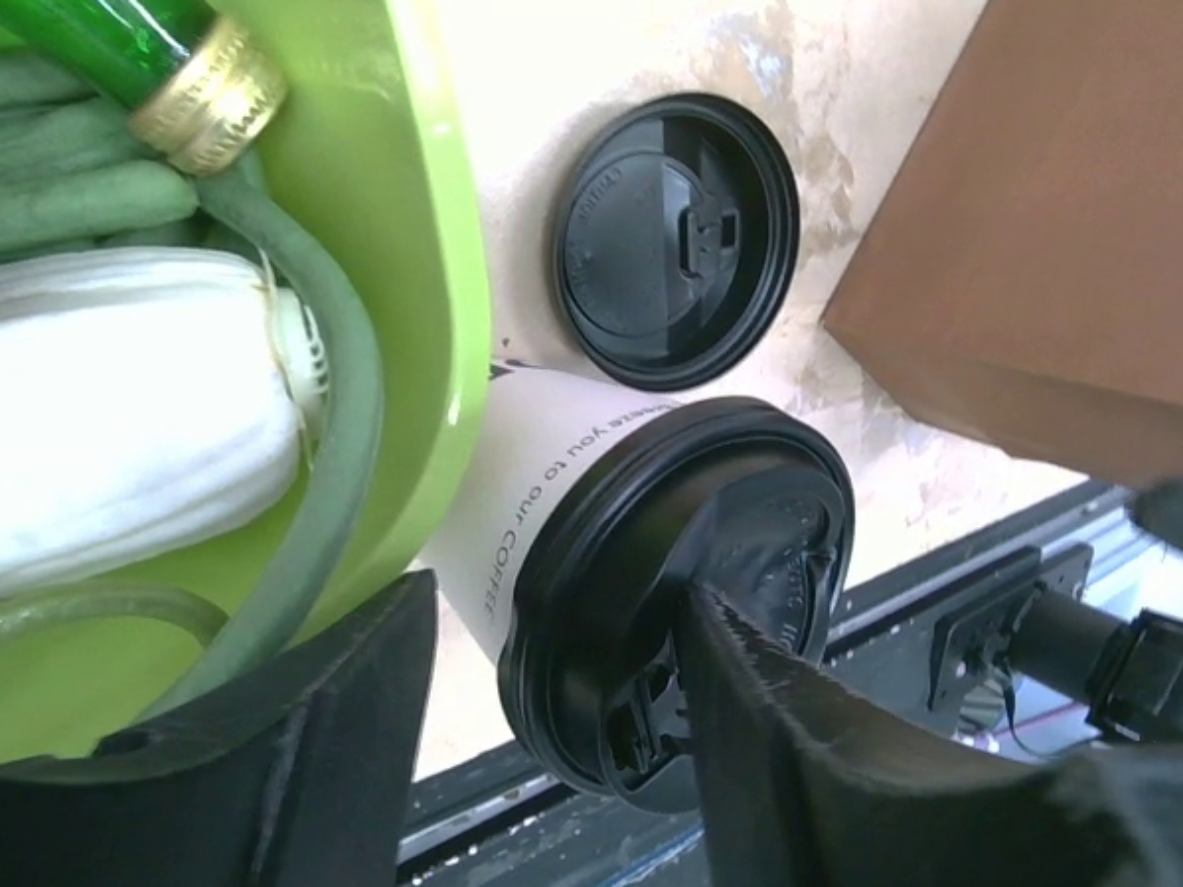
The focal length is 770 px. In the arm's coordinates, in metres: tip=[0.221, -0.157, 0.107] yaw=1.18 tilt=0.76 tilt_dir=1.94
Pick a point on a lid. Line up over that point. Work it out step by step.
Lid: pixel (680, 220)
Spot straight below the gripper: (556, 590)
Gap right in the picture ~ 0.105 m
Gap up in the picture ~ 0.064 m
Picture right, in the arm's axes = (cos(yaw), sin(yaw)) = (cos(1.18), sin(1.18)) = (0.381, 0.925)
Picture up, in the arm's axes = (-sin(yaw), cos(yaw)) = (-0.925, 0.381)
Move = gap right * picture right + gap up * picture up = 0.105 * (0.381, 0.925) + 0.064 * (-0.925, 0.381) = (-0.019, 0.122) m
Target = tip + move = (0.221, -0.157) + (-0.019, 0.122) = (0.202, -0.035) m
Length of the move = sqrt((-0.019)**2 + 0.122**2) = 0.123 m
Lined up already (within 0.02 m)? 0.123 >= 0.02, so no
